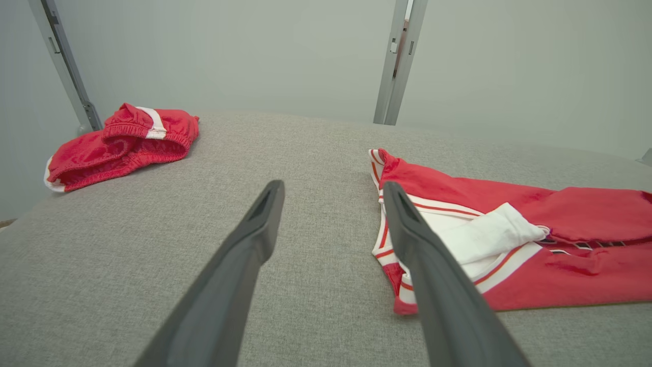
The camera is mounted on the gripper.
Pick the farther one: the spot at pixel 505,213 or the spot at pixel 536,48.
spot at pixel 536,48
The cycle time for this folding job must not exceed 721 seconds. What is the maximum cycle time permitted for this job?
The maximum permitted cycle time is 721 seconds.
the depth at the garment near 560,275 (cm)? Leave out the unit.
21.4
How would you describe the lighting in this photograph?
Bright and even
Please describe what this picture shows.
Two dark gripper fingers extend over a grey, fabric-like surface on which two red and white cloth items lie, with pale panels and metal posts behind.
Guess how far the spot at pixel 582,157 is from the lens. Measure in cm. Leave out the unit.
46.0
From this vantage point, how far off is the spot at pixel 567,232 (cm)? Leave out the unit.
24.5
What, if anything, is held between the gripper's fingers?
Nothing is being held
